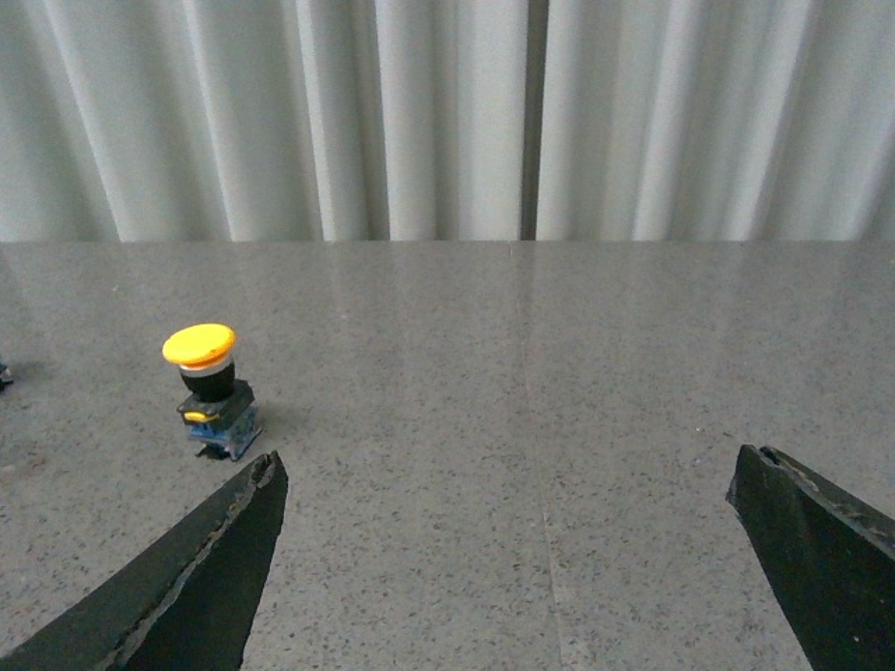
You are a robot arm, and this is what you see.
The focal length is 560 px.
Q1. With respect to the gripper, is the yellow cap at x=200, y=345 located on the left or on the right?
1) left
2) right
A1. 1

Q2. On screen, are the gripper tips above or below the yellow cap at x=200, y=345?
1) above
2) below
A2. 2

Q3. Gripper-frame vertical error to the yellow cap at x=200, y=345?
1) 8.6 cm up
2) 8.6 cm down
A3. 2

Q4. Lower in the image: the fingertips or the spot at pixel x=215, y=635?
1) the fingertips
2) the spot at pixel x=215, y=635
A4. 2

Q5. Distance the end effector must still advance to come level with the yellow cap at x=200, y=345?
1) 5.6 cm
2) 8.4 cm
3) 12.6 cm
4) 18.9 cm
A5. 4

